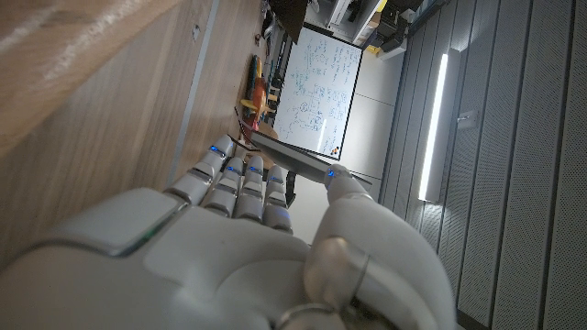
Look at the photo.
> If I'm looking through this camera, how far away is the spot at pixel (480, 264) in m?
1.27
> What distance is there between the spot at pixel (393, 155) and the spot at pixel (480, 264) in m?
1.23
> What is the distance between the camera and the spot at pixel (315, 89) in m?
2.08
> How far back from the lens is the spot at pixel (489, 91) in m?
1.41
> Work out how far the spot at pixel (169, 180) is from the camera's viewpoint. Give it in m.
0.25
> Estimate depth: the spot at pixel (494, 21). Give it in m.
1.46
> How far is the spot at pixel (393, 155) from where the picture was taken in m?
2.28
